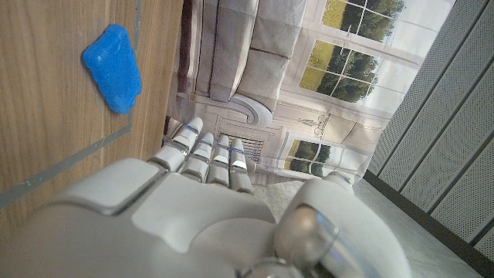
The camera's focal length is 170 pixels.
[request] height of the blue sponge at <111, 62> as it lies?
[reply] approximately 3 cm
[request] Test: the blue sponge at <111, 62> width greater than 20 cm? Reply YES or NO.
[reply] NO
